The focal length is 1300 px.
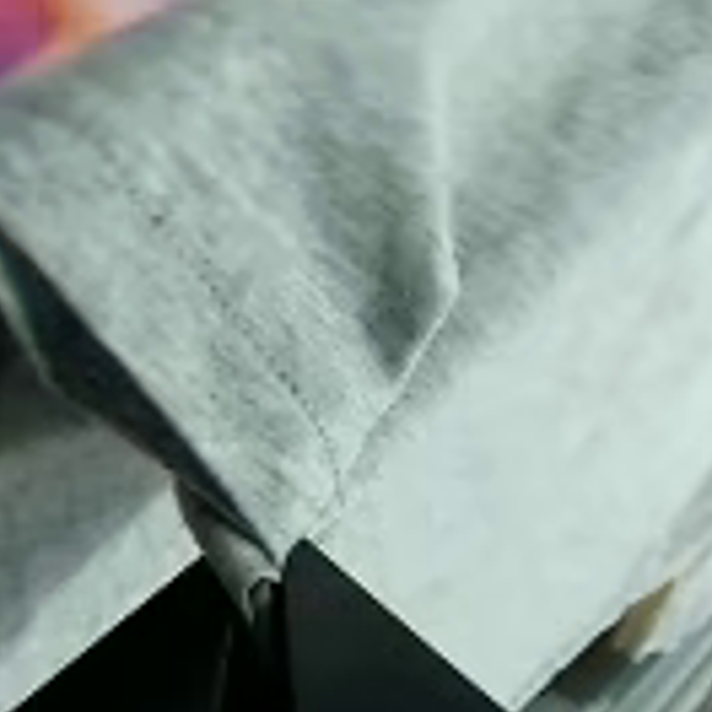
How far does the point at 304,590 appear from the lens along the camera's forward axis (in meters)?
0.142

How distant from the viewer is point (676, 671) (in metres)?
0.715

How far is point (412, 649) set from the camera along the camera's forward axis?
128mm

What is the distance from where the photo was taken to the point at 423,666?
0.406ft

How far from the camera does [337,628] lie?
13.3cm

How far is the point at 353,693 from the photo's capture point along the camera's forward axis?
0.118m
